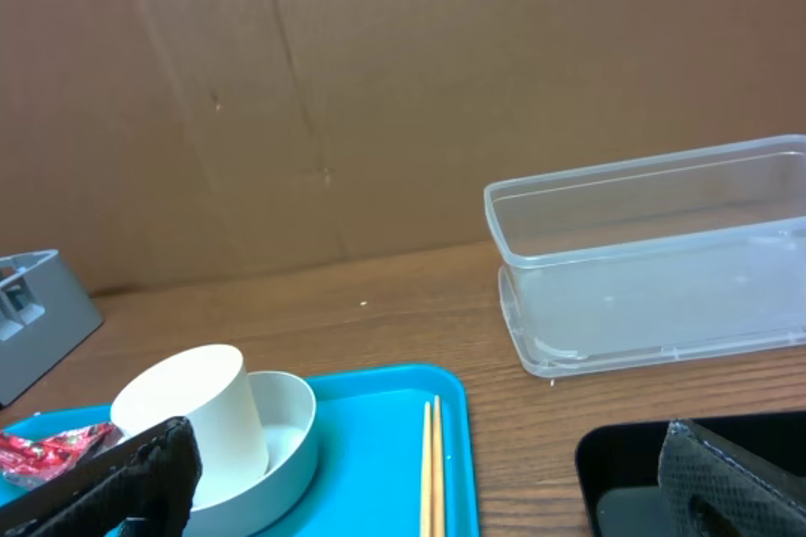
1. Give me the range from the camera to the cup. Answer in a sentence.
The range from the camera to the cup is 11.5 in.
